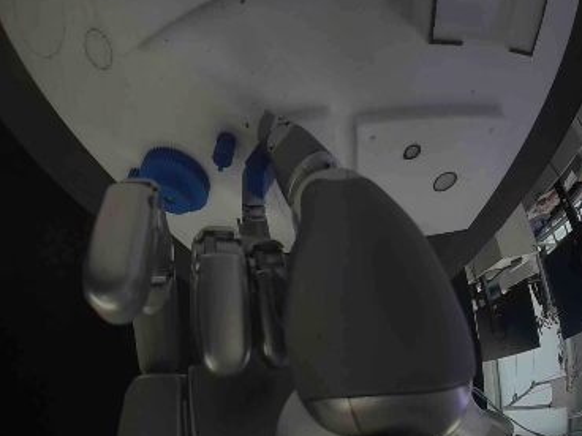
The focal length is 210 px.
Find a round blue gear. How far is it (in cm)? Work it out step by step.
Location: (184, 185)
Edge pixels: (151, 150), (200, 208)
Span in the image = √((200 − 151)² + (208 − 150)²) = 76 px
True span ≈ 5.7 cm
Depth = focal length × true span / span in the image = 210 × 5.7 / 76 = 15.8 cm
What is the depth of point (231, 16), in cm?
8.3
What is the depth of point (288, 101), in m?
0.12
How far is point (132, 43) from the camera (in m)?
0.07
